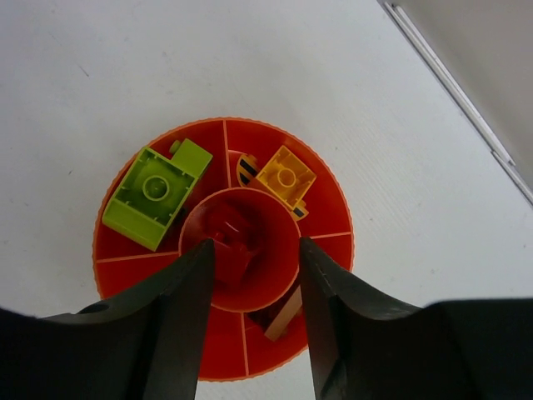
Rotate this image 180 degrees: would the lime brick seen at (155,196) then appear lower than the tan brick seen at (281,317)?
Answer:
yes
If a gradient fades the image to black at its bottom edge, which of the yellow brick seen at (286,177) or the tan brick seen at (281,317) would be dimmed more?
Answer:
the tan brick
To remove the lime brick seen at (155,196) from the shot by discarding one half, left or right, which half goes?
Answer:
left
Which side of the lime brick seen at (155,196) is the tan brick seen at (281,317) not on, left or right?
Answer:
left
